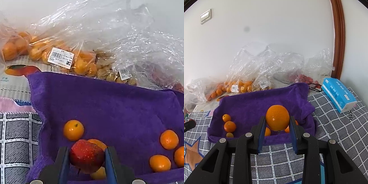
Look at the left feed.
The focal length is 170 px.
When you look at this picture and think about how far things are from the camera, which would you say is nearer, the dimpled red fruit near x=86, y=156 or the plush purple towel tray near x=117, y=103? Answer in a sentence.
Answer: In the comparison between the dimpled red fruit near x=86, y=156 and the plush purple towel tray near x=117, y=103, the closer to the camera is the dimpled red fruit.
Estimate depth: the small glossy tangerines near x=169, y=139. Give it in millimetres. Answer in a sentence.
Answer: The small glossy tangerines near x=169, y=139 sits 305 mm from the camera.
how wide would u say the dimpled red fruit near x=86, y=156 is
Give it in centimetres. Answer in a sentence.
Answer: The span of the dimpled red fruit near x=86, y=156 from edge to edge is 2.4 cm.
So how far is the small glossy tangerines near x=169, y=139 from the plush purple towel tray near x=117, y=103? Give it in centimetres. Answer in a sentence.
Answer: The small glossy tangerines near x=169, y=139 and the plush purple towel tray near x=117, y=103 are 13.1 cm apart.
